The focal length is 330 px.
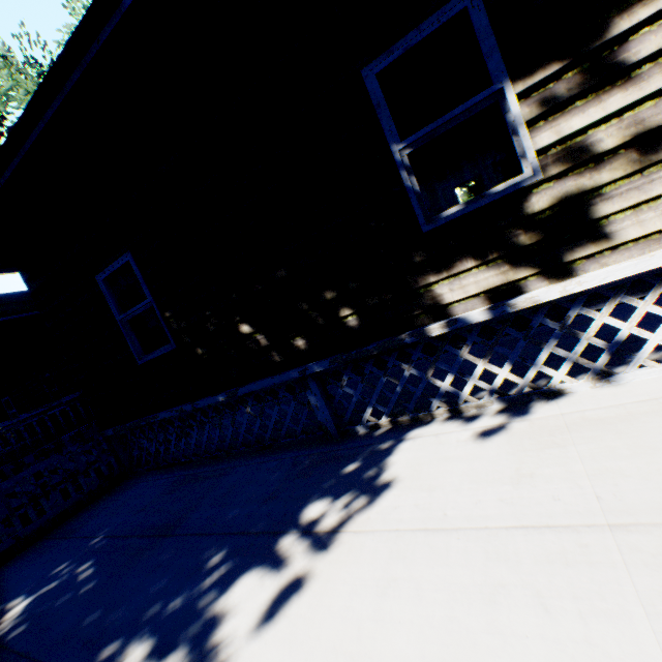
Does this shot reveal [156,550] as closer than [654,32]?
No

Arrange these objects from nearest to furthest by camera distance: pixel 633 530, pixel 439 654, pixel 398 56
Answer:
pixel 439 654 → pixel 633 530 → pixel 398 56

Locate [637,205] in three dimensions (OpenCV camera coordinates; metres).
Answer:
(2.38, -0.98, 2.57)

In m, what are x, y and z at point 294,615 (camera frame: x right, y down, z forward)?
(-0.23, 1.80, 2.09)

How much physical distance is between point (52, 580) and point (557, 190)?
663 centimetres

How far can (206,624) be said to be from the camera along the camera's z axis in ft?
7.61

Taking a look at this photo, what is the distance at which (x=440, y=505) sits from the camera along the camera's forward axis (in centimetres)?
248

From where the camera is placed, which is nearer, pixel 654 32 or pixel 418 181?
pixel 654 32

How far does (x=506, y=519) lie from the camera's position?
83.7 inches

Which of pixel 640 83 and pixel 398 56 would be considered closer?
pixel 640 83

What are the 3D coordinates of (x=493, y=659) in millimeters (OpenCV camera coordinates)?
(724, 1459, 1471)

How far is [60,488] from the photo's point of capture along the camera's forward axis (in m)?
5.77

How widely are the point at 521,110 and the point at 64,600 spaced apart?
624 centimetres

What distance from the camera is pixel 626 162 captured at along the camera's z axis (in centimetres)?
253

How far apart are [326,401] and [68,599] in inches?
129

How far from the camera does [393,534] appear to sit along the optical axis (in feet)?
7.87

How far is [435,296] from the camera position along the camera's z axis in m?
3.36

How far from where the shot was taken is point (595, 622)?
145cm

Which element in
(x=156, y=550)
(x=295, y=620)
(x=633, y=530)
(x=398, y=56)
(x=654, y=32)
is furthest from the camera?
(x=156, y=550)

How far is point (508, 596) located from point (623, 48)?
3.66m

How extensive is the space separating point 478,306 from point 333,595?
104 inches

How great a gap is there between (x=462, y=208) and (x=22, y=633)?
18.8 feet

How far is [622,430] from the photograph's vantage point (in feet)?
8.01
